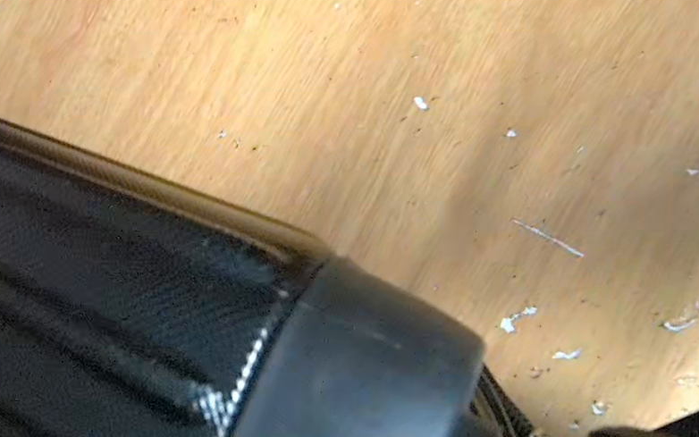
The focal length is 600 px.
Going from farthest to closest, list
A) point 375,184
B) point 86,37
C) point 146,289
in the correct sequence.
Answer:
point 86,37 → point 375,184 → point 146,289

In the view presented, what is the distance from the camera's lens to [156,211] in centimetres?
9.5

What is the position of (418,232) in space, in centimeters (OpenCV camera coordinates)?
(2.9, 0.7, 31.2)

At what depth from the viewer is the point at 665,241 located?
0.304 m

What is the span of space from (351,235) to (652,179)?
12.6cm

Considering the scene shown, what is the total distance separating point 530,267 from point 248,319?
0.776ft

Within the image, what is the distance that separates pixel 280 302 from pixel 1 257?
5.4 cm

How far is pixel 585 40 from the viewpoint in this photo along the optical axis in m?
0.330

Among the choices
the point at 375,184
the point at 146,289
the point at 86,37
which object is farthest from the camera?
the point at 86,37

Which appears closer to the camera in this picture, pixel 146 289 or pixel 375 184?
pixel 146 289

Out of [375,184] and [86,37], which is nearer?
[375,184]

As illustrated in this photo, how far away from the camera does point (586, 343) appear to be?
0.295 metres

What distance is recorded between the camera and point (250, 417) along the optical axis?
83mm

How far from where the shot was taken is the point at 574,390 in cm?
29.1

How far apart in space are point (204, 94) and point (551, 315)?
202 mm

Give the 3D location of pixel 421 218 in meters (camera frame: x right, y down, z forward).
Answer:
(0.030, 0.001, 0.313)

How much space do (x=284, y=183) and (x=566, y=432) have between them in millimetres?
162

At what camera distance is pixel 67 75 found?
35.3cm

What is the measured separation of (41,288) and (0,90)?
0.328 m

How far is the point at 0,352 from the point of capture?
0.092 meters

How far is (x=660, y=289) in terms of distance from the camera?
0.300 m

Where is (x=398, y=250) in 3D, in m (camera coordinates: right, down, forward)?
(0.020, 0.015, 0.310)
